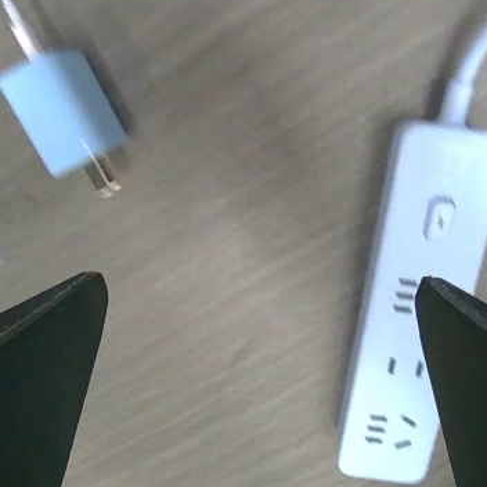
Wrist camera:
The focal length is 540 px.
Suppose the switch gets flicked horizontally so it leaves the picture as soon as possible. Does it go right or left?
right
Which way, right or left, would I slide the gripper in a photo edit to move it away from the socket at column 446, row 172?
left
